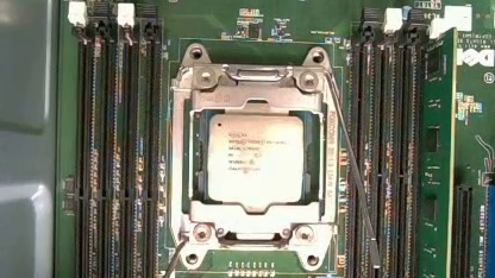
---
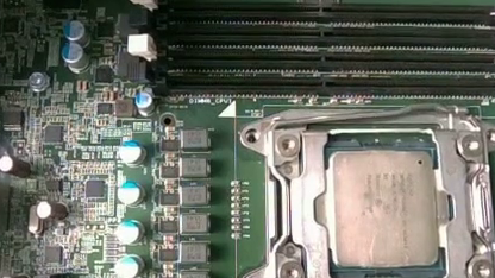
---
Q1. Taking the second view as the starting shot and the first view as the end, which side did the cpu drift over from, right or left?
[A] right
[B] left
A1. A

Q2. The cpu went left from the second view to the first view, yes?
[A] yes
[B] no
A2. A

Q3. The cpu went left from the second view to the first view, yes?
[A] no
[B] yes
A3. B

